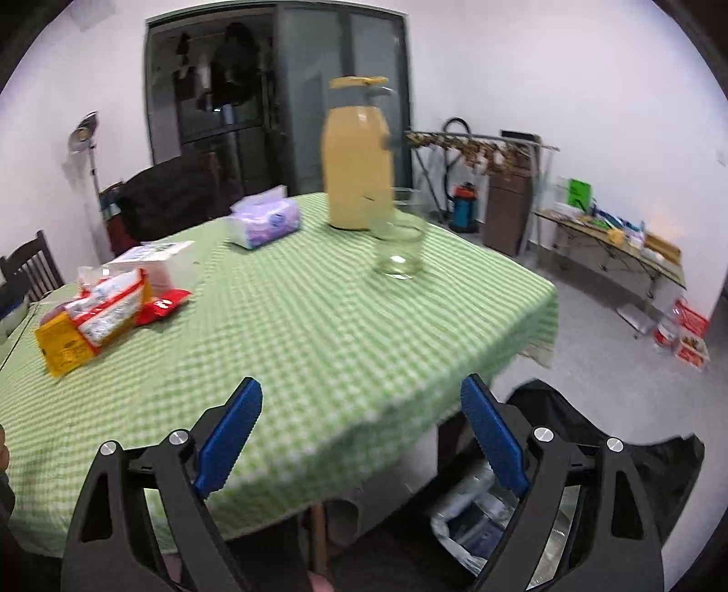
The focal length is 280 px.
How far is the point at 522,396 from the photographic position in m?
0.469

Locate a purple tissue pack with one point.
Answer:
(266, 221)

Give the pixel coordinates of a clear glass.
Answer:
(401, 241)

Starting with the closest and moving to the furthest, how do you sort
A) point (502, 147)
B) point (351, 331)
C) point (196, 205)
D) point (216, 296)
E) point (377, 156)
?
point (351, 331), point (216, 296), point (377, 156), point (196, 205), point (502, 147)

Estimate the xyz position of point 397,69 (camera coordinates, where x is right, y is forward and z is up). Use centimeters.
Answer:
(33.3, 199.8, 223.2)

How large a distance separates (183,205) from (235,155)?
8.902 feet

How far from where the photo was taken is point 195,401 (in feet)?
0.690

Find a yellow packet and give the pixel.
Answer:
(62, 345)

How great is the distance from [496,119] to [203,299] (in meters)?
2.675

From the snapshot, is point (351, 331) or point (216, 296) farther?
point (216, 296)

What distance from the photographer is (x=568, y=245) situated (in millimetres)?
1767

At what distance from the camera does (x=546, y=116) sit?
1.494m

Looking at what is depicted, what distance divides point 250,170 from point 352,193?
11.441 feet

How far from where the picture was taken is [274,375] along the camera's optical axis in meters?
0.238

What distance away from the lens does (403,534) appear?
33.9cm

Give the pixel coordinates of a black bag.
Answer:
(568, 437)

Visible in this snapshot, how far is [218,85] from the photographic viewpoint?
7.086 feet

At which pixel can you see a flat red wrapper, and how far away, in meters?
[166,302], 0.315 meters

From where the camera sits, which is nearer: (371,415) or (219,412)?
(219,412)

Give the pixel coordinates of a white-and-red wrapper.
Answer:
(113, 310)

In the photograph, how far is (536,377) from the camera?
1.079 m

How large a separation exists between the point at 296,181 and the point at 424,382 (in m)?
2.287

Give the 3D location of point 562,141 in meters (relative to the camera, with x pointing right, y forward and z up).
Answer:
(1.544, 1.487, 1.244)
